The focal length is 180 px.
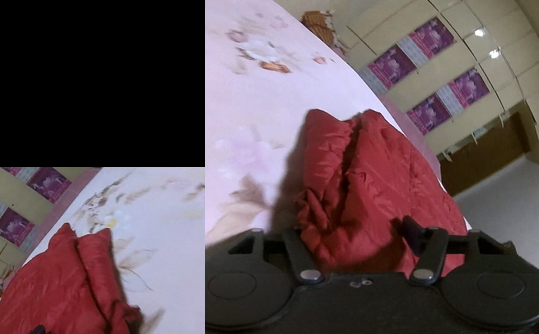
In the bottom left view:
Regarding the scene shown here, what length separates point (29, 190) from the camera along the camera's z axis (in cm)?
204.0

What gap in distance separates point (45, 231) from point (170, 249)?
151.9cm

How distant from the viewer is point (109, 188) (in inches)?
14.26

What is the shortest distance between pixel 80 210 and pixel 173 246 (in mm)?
283

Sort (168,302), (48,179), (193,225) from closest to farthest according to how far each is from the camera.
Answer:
1. (168,302)
2. (193,225)
3. (48,179)

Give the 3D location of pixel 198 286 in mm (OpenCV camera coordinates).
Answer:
(74, 24, 123)

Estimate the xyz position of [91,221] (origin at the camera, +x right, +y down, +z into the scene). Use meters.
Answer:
(-0.020, -0.053, 0.331)

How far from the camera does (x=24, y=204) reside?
6.831 feet

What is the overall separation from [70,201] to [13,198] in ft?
3.19

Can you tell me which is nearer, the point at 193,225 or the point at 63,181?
the point at 193,225

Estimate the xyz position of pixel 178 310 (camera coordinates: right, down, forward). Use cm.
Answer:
(6.0, 4.2, 12.4)

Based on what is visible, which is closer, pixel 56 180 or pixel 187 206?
pixel 187 206

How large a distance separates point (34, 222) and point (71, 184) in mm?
688

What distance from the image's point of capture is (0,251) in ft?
7.02

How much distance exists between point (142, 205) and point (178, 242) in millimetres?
97

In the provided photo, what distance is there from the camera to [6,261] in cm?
221.4

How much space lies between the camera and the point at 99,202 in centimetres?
35.6

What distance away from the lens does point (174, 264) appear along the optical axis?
15.2 centimetres

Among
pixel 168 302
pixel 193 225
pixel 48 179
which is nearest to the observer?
pixel 168 302

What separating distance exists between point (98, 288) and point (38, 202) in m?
2.25

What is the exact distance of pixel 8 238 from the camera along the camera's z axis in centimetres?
213.3

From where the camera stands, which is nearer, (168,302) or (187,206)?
(168,302)

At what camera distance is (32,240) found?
89.55 inches
